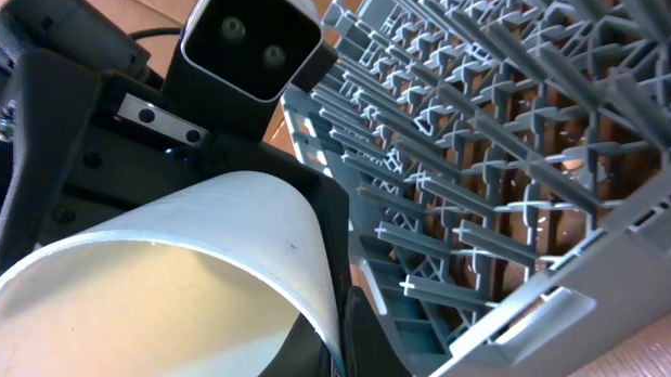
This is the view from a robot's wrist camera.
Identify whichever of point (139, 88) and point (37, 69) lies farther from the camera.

point (139, 88)

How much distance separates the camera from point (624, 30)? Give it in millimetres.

249 millimeters

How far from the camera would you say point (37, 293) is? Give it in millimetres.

83 millimeters

